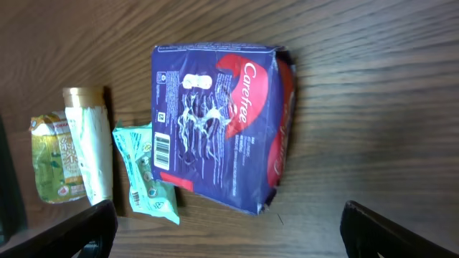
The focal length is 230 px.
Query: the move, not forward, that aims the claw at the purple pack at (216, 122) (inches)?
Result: left: 0.3 in, then up: 0.1 in
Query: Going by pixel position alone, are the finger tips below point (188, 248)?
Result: no
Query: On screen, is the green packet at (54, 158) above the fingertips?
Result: yes
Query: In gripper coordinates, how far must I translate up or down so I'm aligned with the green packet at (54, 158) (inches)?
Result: down: 4.4 in
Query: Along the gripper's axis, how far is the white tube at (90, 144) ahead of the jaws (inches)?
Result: approx. 7.5 in
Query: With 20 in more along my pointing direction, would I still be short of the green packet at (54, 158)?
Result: no
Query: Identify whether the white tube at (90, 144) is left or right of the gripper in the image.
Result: left
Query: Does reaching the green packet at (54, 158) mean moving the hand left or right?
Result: left
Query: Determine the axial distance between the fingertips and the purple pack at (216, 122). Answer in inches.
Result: approx. 3.5 in
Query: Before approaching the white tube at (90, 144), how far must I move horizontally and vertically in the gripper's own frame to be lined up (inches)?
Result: left: 7.1 in, then down: 2.9 in
